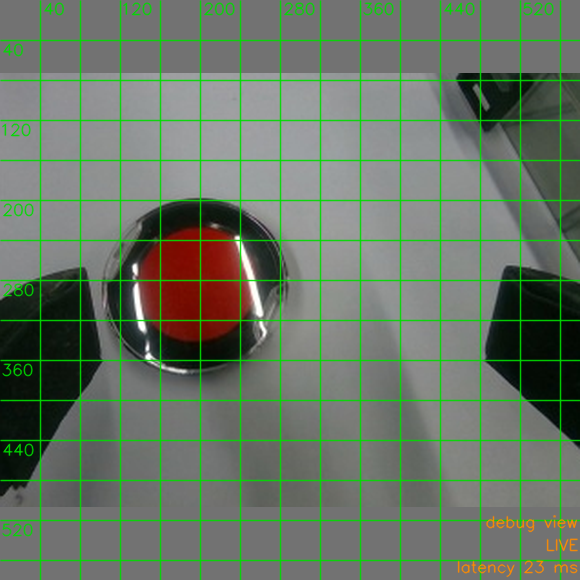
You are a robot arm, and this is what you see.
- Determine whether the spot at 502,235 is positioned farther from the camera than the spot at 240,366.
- yes
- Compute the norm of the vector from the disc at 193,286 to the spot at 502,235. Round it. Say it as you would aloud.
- eleven centimetres
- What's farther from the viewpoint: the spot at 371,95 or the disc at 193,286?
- the spot at 371,95
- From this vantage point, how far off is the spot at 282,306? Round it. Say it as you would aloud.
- thirteen centimetres
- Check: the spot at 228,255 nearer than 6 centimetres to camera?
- no
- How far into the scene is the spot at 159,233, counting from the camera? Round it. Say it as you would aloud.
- thirteen centimetres
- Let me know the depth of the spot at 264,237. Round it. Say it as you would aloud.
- thirteen centimetres
